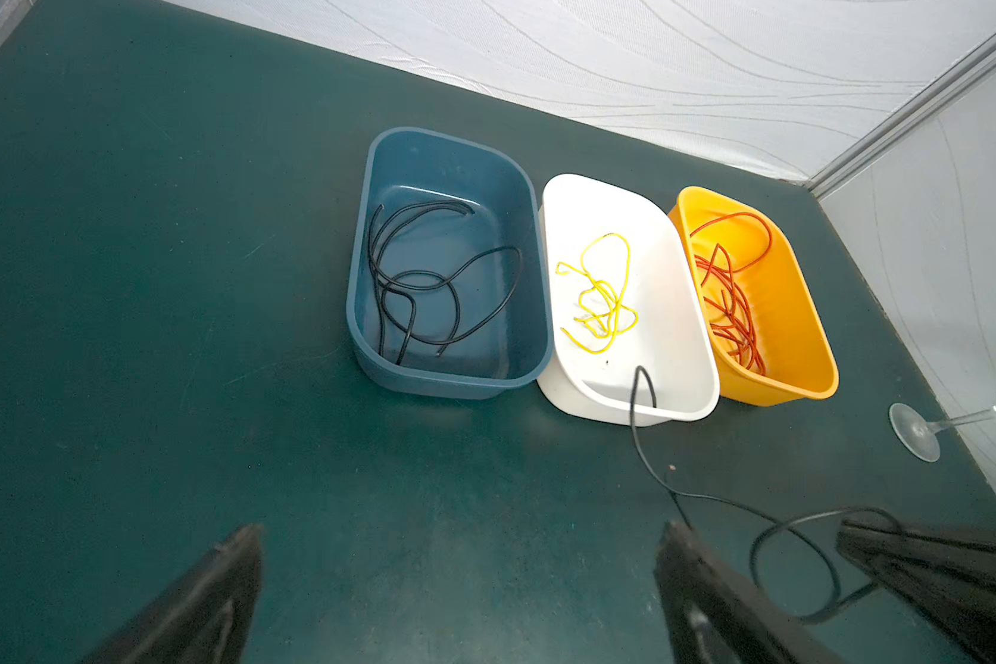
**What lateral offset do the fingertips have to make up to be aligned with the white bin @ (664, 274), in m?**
right: 0.23 m

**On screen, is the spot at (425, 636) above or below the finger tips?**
below

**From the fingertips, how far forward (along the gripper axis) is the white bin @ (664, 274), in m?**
0.35 m

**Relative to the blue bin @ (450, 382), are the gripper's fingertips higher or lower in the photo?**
lower

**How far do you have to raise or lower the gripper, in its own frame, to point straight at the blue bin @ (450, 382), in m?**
down: 0.07 m

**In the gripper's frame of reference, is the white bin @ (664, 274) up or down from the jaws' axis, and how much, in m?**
down: 0.07 m

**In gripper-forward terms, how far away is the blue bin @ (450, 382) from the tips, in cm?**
17 cm

